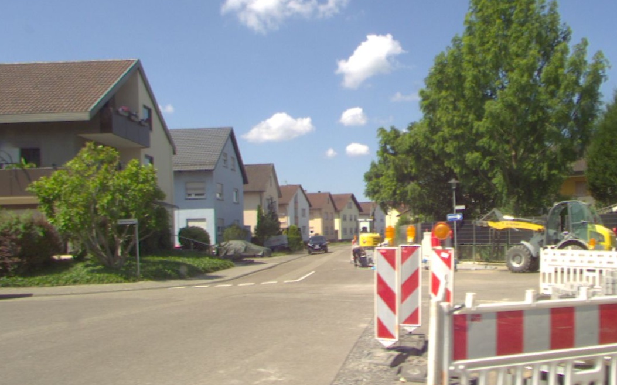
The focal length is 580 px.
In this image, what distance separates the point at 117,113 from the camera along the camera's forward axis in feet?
92.8

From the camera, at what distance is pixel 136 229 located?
907 inches

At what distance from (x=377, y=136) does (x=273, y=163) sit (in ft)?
128

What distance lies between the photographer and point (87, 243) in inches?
966

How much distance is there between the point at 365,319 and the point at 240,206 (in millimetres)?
46151

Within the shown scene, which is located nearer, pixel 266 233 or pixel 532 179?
pixel 532 179

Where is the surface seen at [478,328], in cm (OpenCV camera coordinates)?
(267, 204, 870)

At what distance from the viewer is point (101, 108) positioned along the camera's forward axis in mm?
27465

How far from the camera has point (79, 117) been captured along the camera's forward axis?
26.4 metres

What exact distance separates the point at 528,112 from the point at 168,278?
57.1 ft

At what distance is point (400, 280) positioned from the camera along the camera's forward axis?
680 cm

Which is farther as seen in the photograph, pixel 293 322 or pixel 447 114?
pixel 447 114

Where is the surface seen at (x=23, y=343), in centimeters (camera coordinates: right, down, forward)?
(-383, 198, 805)

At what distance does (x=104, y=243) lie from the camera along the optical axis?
81.2 feet

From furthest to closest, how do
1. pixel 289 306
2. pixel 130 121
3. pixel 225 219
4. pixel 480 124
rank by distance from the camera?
pixel 225 219
pixel 130 121
pixel 480 124
pixel 289 306

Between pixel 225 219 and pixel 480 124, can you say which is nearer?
pixel 480 124

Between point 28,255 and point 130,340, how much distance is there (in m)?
15.3

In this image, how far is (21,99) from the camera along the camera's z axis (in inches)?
1114

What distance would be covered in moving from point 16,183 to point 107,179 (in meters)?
7.19

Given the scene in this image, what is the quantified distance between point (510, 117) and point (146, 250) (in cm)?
1835

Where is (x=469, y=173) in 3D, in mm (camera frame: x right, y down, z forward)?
(8167, -941, 28672)

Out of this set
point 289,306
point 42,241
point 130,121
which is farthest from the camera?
point 130,121

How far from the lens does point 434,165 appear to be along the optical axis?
33885 mm
